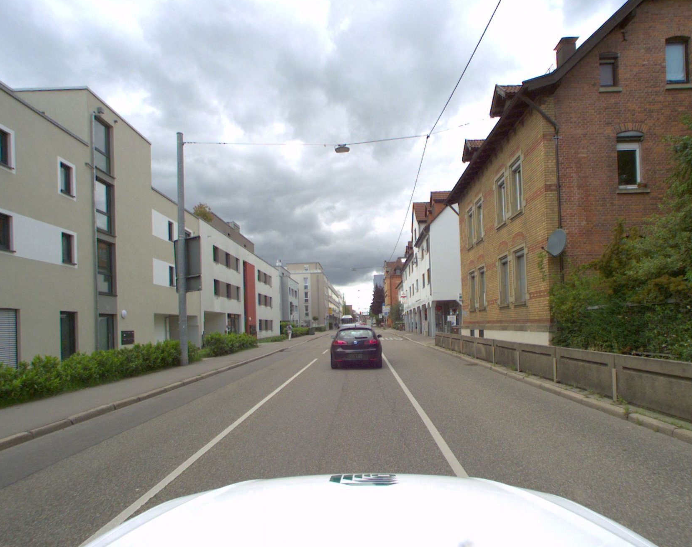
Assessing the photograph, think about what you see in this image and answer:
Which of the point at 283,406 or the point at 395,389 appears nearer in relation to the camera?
the point at 283,406

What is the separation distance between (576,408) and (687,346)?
95.4 inches

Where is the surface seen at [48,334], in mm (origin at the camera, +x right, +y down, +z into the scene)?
(-11339, 2349, 15668)

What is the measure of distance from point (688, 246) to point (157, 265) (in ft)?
80.4

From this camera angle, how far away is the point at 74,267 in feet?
57.4

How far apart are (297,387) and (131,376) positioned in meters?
6.27

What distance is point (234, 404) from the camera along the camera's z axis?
25.7 feet

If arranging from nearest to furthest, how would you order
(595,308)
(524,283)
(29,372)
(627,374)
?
(627,374), (29,372), (595,308), (524,283)

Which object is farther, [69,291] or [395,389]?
[69,291]

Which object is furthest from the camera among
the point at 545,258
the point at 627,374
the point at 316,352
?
the point at 316,352

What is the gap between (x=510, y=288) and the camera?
16155 millimetres

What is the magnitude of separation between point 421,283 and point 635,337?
32.5 metres

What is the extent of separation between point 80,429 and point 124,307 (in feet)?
52.2

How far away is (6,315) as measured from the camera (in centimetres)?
1414

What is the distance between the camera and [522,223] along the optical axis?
15037mm

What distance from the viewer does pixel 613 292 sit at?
951 cm

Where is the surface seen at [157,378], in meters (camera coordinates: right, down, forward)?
(-5.64, 3.12, 12.07)

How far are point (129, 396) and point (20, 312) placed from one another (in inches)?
345

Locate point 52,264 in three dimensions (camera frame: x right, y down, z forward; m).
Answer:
(-11.43, -0.28, 16.34)

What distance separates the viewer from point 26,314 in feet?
48.5

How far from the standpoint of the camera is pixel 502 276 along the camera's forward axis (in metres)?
17.4

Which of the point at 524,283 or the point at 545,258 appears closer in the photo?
the point at 545,258

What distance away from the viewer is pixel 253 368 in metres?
15.1
